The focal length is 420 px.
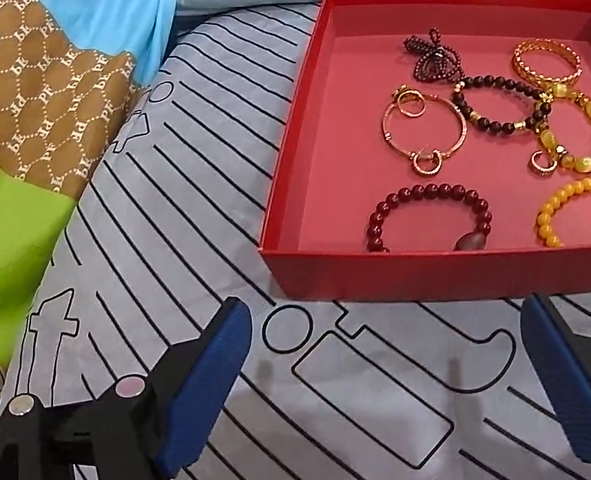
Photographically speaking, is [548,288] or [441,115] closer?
[548,288]

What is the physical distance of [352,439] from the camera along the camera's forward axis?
0.173 m

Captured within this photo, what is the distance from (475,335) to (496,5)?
25.6 centimetres

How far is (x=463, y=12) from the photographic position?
281 mm

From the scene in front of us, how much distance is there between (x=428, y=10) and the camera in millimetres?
287

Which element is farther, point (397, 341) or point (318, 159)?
point (318, 159)

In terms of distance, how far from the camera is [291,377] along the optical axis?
194 millimetres

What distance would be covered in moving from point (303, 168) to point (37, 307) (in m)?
0.198

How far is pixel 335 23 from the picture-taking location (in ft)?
1.029

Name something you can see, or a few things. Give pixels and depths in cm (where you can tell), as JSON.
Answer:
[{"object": "shallow red box", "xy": [479, 270], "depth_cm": 16.2}, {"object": "dark red bead bracelet", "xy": [428, 217]}, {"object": "amber bead bracelet", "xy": [579, 136]}, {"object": "yellow bead bracelet", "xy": [587, 212]}, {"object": "thin gold bangle", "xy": [424, 129]}, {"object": "gold chain bracelet", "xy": [546, 62]}]

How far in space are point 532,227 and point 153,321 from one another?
8.30 inches

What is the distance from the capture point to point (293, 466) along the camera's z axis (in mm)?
172

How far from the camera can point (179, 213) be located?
0.843ft

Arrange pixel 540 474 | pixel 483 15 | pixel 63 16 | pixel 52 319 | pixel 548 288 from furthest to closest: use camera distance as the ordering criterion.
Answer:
pixel 63 16
pixel 483 15
pixel 52 319
pixel 548 288
pixel 540 474

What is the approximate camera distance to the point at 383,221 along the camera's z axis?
22.3cm

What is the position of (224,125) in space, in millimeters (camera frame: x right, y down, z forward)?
(-52, -79, 292)

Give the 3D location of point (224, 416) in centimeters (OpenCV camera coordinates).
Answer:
(-3.7, 8.4, 19.0)

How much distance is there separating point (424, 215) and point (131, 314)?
0.566 feet
